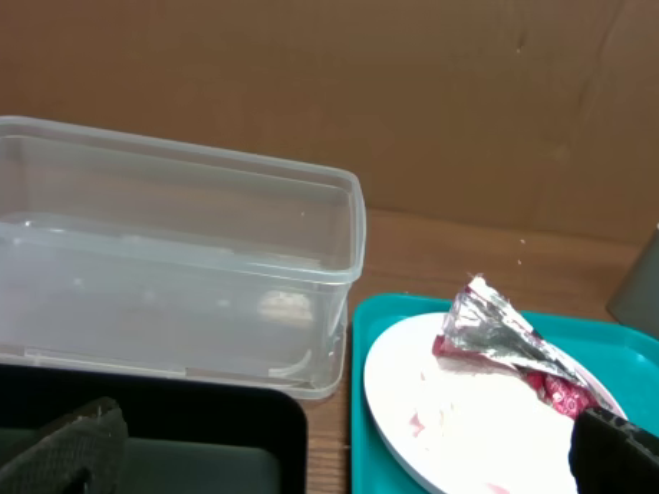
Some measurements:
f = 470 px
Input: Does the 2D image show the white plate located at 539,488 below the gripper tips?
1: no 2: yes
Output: 2
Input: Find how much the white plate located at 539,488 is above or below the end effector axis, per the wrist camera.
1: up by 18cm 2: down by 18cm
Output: 2
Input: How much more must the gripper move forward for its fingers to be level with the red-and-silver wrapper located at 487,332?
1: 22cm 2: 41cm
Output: 1
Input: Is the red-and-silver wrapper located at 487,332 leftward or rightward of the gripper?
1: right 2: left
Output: 1
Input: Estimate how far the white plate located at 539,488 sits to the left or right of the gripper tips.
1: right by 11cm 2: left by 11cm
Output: 1
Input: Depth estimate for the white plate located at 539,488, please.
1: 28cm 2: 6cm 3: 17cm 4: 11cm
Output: 1
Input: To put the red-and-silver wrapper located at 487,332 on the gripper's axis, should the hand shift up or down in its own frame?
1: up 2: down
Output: 2
